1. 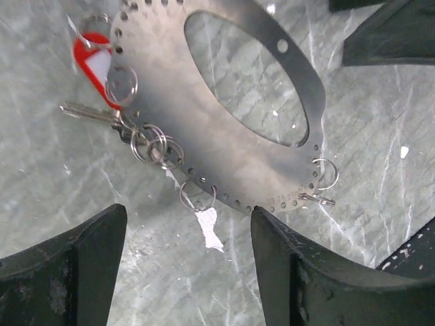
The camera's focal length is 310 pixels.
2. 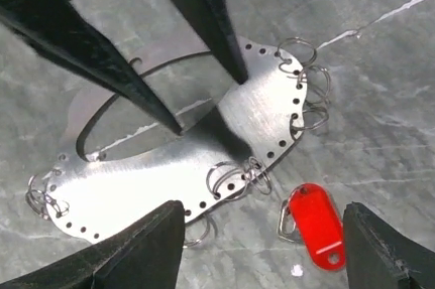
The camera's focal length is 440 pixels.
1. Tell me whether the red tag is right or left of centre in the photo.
Right.
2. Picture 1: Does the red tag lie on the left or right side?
Left.
